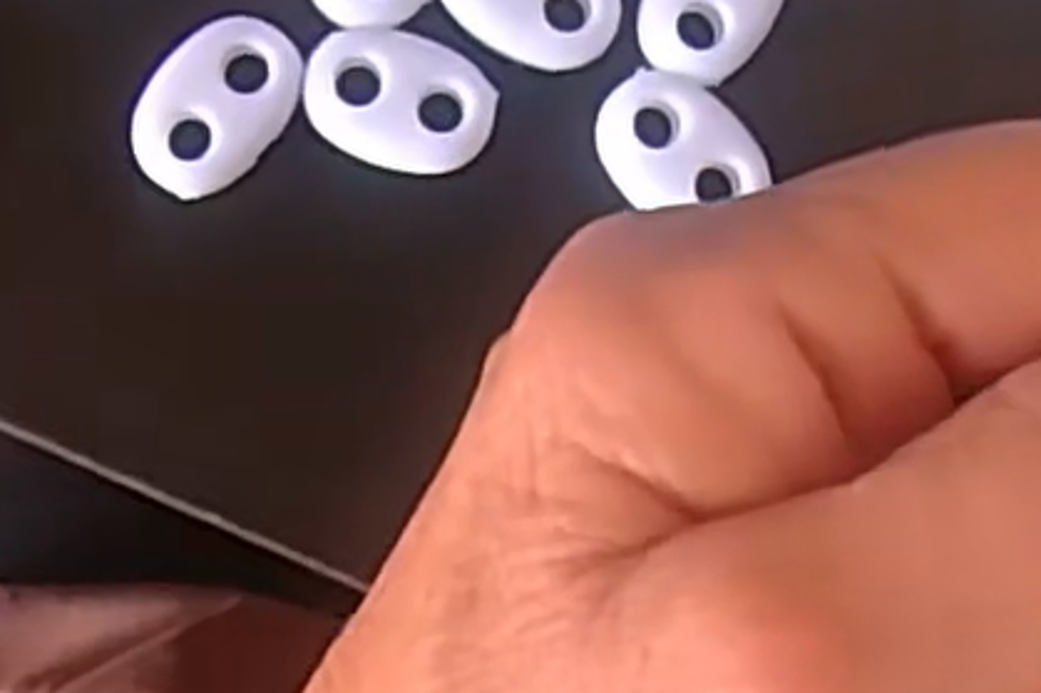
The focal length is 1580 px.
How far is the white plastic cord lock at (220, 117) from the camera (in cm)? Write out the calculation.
Edges: (280, 30), (152, 182)
True size ≈ 2.3 cm
Size in pixels = √((280 − 152)² + (182 − 30)²) = 199 px
Distance = focal length × true size ÷ size in pixels = 1580 × 2.3 ÷ 199 = 18.3 cm
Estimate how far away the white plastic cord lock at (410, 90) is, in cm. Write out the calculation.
Edges: (302, 99), (498, 99)
True size ≈ 2.3 cm
Size in pixels = 498 − 302 = 196 px
Distance = focal length × true size ÷ size in pixels = 1580 × 2.3 ÷ 196 = 18.5 cm
